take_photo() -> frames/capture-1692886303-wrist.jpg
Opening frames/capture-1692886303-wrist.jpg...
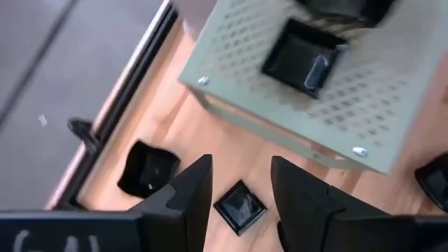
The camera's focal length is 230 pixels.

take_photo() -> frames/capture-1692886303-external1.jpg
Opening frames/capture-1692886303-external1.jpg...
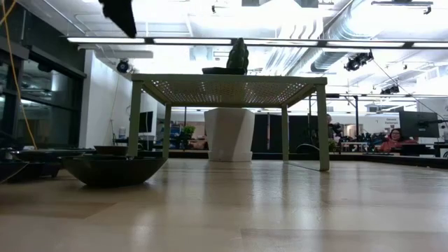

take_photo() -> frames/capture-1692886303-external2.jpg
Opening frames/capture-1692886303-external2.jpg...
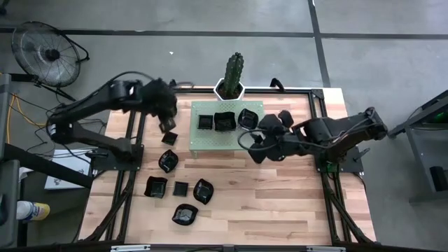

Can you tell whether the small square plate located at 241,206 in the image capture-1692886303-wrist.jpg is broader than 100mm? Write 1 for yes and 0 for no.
0
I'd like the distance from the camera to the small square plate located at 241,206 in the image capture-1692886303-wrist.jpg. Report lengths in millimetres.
356mm.
